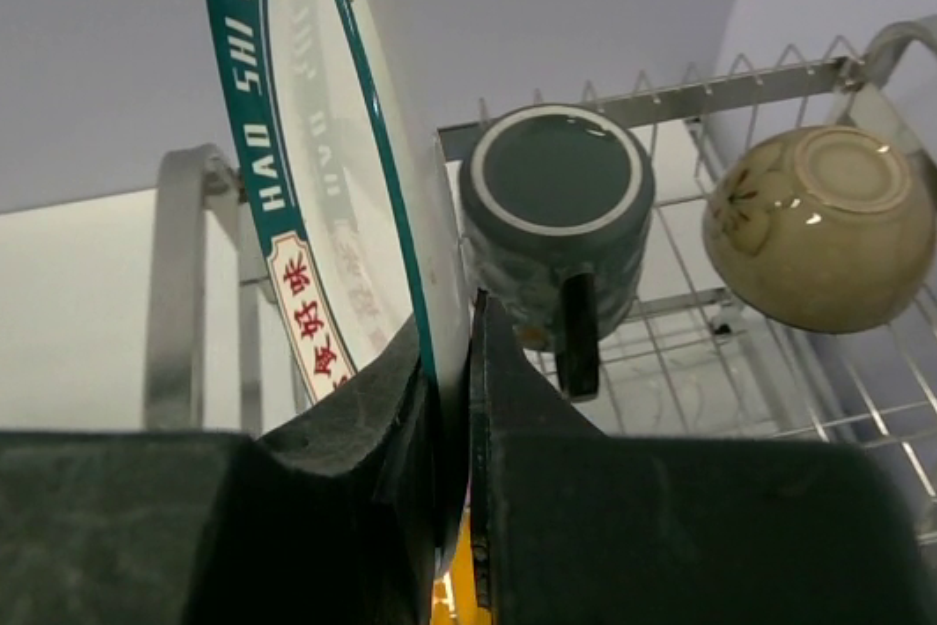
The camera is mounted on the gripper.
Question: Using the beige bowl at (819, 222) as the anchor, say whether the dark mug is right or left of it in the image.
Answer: left

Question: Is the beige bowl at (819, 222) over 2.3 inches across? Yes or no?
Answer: yes

